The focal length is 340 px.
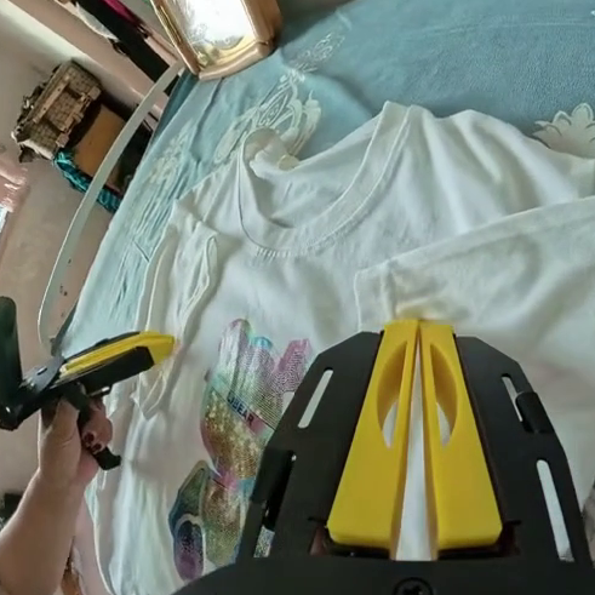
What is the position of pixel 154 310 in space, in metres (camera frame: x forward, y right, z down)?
(0.469, -0.202, 0.015)

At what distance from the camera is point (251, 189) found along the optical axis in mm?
383

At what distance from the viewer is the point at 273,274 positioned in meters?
0.316

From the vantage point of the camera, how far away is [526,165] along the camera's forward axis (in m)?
0.173

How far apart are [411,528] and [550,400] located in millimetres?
108

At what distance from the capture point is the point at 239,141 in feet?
1.685

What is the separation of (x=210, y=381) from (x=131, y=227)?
1.925 ft

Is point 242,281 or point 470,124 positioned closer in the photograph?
point 470,124

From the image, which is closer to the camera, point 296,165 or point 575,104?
point 575,104

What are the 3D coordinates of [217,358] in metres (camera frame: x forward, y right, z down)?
(0.343, -0.082, 0.058)

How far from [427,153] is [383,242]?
0.076 meters

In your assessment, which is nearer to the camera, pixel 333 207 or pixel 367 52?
pixel 333 207

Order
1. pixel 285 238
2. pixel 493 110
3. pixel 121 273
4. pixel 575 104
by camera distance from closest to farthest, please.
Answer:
pixel 575 104
pixel 493 110
pixel 285 238
pixel 121 273

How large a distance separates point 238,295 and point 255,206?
98mm

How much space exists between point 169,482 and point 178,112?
94.2 centimetres

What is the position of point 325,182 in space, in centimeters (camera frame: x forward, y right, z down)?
(30.8, 2.2, -10.6)

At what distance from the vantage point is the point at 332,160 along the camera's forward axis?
0.304 metres

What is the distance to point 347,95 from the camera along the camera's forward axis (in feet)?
1.160

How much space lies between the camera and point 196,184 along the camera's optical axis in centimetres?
52.5

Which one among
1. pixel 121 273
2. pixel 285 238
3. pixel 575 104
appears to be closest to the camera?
pixel 575 104

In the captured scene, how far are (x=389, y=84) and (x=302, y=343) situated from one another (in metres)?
0.280

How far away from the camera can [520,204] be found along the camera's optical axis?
170 mm

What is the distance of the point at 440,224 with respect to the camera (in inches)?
8.33
